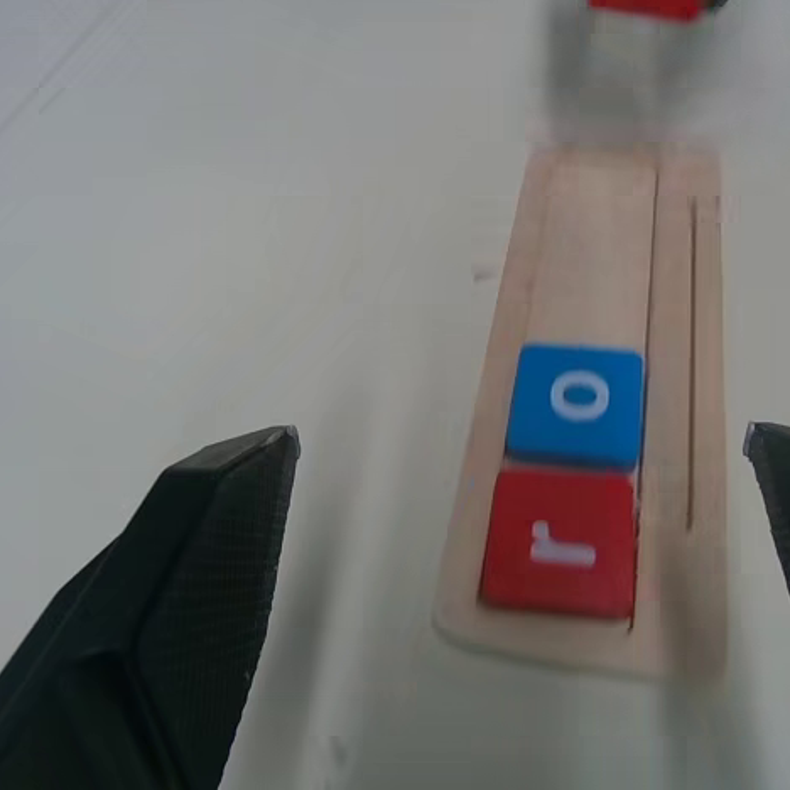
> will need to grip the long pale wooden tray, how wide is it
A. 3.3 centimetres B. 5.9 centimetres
B. 5.9 centimetres
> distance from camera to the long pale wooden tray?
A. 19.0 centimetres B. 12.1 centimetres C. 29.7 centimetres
A. 19.0 centimetres
